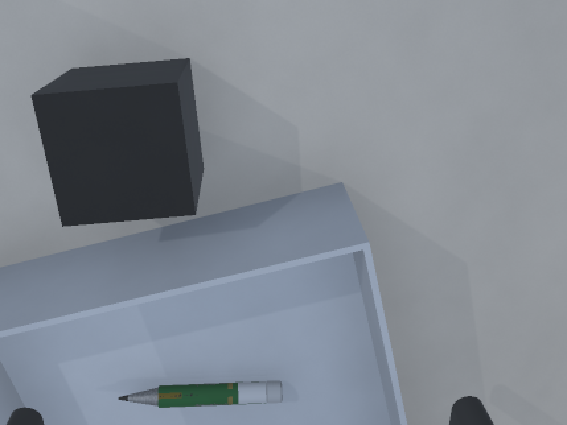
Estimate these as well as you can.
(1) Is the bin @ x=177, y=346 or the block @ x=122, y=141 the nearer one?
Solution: I'd say the block.
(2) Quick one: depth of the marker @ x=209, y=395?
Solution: Depth: 33.6cm.
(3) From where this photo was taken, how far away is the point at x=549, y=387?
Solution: I'd estimate 36.9cm.
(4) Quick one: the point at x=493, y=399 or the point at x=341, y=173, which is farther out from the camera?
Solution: the point at x=493, y=399
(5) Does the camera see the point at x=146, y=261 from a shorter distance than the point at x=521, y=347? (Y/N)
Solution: Y
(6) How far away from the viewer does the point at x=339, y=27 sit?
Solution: 26.6cm from the camera.
